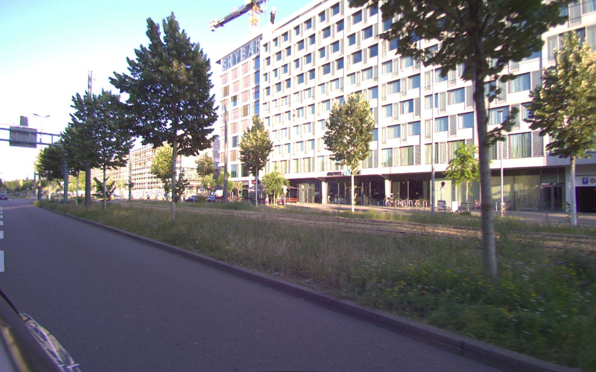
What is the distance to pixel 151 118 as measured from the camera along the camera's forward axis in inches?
433

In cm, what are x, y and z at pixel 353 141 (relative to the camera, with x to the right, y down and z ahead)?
(363, -258, 1873)

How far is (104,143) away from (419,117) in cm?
3279

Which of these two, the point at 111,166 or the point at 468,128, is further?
the point at 468,128

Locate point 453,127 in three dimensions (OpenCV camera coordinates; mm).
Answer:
(17764, -6153, 34260)

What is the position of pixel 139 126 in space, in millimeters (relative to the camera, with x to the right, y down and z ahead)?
(-5594, -2089, 11273)

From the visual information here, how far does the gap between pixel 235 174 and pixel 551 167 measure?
201 ft

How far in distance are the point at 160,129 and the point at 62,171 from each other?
25.0 metres

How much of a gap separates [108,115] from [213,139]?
9.68 meters

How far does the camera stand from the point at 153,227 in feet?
35.7

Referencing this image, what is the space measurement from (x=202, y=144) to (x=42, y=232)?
6.96 metres

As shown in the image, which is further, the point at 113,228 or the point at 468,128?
the point at 468,128

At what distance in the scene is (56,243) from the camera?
9091 millimetres

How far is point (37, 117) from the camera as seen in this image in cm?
4486

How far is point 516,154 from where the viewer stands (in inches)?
1193

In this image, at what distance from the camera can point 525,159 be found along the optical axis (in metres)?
29.4

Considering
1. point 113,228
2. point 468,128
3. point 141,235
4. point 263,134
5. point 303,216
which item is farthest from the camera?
point 468,128

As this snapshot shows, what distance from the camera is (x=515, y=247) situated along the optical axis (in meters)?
5.95

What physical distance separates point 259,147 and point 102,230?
15.0 meters

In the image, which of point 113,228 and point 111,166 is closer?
point 113,228

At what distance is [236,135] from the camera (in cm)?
6962

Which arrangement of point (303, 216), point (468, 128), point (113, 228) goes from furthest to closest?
point (468, 128) → point (303, 216) → point (113, 228)

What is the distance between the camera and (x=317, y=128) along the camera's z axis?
1944 inches
